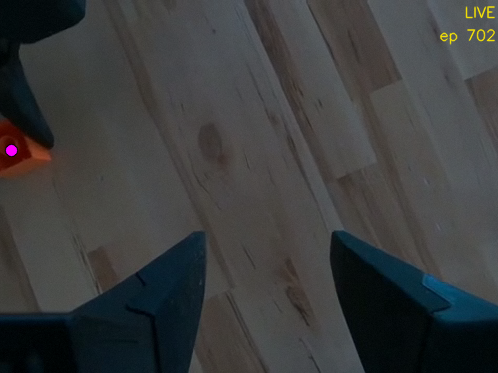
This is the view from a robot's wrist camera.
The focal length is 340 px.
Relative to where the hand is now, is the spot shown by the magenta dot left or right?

left

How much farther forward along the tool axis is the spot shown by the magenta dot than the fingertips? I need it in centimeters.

11.3

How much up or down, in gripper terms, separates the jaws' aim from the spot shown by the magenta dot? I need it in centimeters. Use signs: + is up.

0.3

